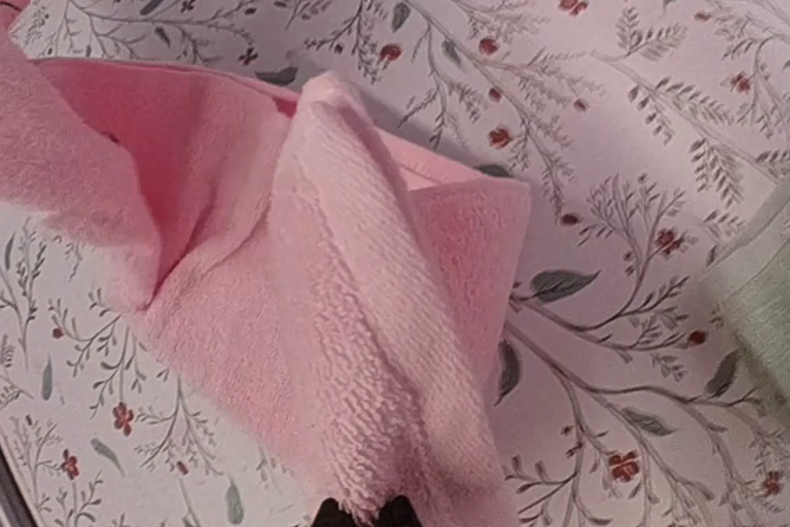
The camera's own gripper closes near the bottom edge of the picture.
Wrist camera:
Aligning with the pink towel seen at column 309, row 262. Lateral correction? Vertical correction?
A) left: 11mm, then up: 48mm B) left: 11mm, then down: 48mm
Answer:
A) left: 11mm, then up: 48mm
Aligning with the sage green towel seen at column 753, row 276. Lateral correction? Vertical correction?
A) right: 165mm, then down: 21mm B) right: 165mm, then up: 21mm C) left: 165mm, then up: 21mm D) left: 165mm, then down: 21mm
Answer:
B) right: 165mm, then up: 21mm
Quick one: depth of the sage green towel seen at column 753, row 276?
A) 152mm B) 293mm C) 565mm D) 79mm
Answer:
A) 152mm
